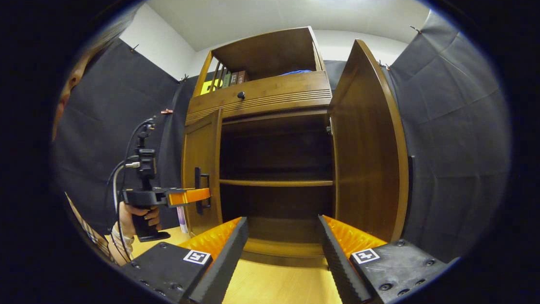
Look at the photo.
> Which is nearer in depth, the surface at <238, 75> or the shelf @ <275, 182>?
The closer one is the shelf @ <275, 182>.
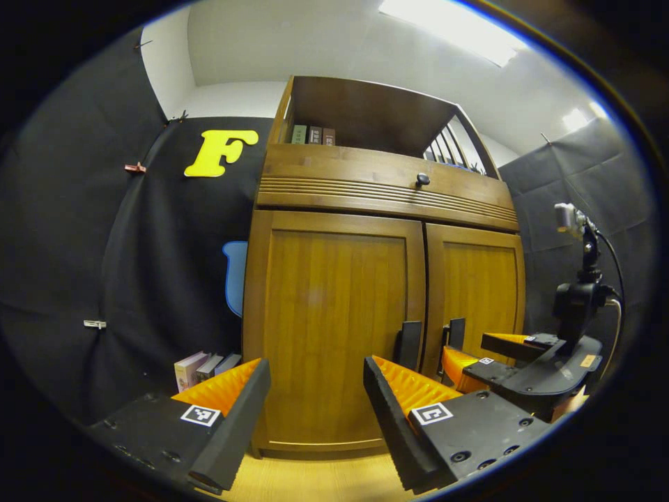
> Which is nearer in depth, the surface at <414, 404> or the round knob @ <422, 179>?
The closer one is the surface at <414, 404>.
